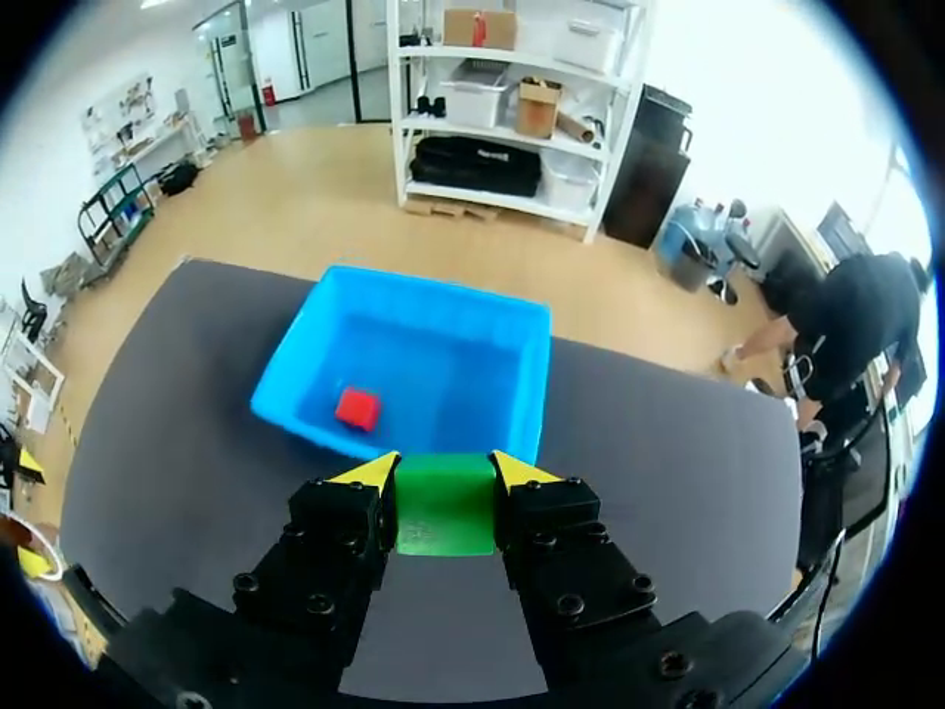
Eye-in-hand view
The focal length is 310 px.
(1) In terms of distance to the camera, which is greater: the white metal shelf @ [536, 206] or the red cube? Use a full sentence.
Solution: Of the white metal shelf @ [536, 206] and the red cube, the camera is farther from the white metal shelf.
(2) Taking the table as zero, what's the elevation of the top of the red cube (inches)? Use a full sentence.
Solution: The top of the red cube is 1.5 inches above the table.
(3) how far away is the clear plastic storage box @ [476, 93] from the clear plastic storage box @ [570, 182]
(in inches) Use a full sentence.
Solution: Taking depth into account, the clear plastic storage box @ [570, 182] and the clear plastic storage box @ [476, 93] are 25.3 inches apart.
